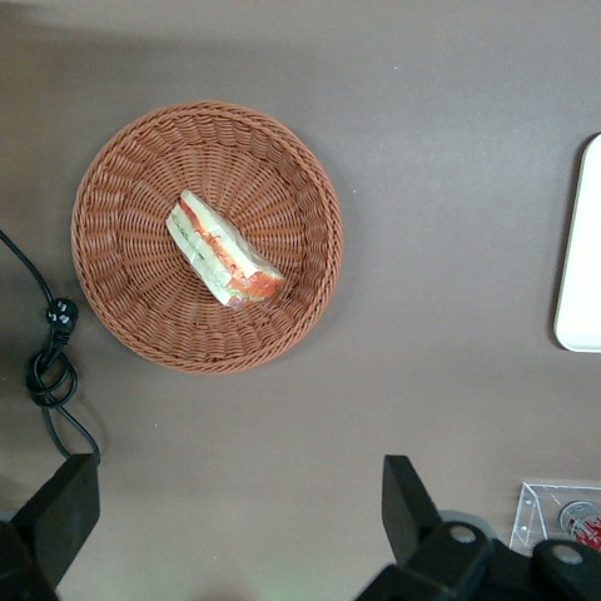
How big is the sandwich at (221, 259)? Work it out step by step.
Real span ≈ 14.5 cm
Edge pixels: (170, 210), (263, 300)
Span in the image = √((263 - 170)² + (300 - 210)²) = 129 px
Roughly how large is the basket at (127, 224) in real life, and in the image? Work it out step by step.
Real span ≈ 29.1 cm
Edge pixels: (70, 237), (342, 237)
Span in the image = 342 - 70 = 272 px
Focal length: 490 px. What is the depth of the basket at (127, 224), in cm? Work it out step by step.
Depth = focal length · real span / span in the image = 490 · 29.1 / 272 = 52.4 cm
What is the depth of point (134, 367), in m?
0.610
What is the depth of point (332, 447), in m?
0.639
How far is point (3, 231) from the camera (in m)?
0.570
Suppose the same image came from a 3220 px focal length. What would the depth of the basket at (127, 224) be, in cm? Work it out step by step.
Depth = focal length · real span / span in the image = 3220 · 29.1 / 272 = 344.5 cm
